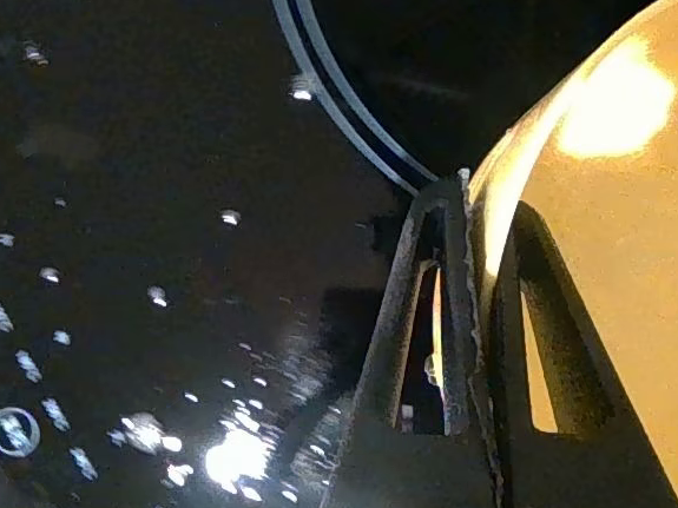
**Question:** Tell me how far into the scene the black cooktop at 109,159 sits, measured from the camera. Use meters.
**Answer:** 0.216 m

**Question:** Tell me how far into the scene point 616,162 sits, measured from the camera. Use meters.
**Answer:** 0.165 m

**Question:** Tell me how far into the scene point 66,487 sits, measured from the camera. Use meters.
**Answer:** 0.220 m

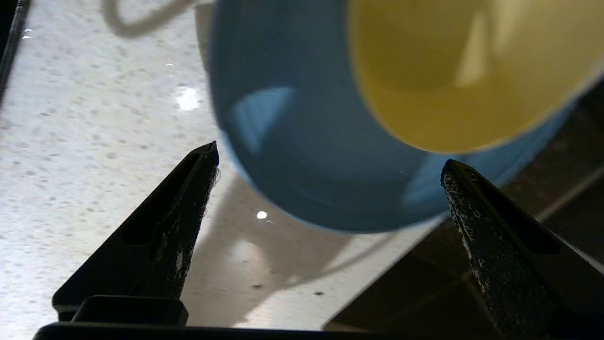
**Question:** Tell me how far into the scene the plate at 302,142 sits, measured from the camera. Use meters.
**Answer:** 0.197 m

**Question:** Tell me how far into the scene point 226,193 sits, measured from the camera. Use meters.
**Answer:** 0.218 m

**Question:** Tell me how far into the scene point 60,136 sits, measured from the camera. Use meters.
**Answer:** 0.173 m

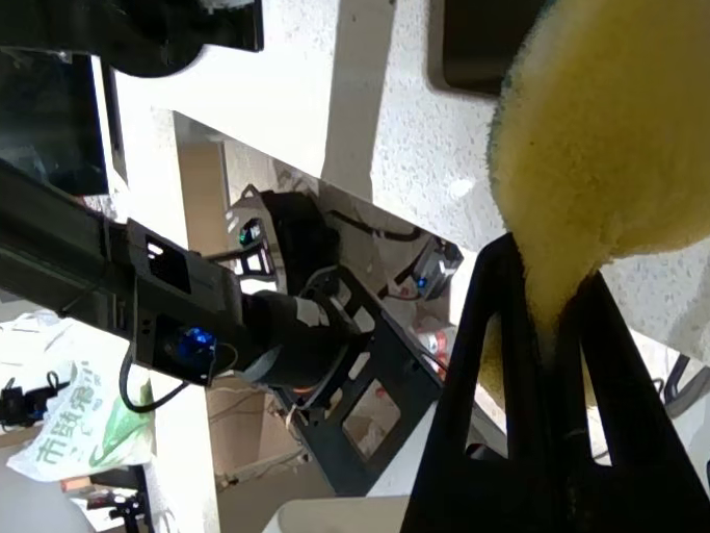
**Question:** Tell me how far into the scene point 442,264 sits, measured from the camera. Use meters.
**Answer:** 1.996 m

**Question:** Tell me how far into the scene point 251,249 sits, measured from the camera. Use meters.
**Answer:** 2.686 m

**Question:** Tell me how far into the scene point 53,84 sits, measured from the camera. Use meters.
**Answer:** 1.313 m

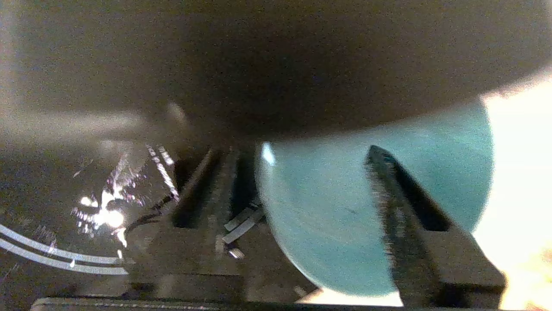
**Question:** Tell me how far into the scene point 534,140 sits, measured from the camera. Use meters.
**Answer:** 0.218 m

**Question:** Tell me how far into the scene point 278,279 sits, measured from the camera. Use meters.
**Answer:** 0.189 m

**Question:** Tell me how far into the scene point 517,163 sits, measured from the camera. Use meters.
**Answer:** 0.221 m

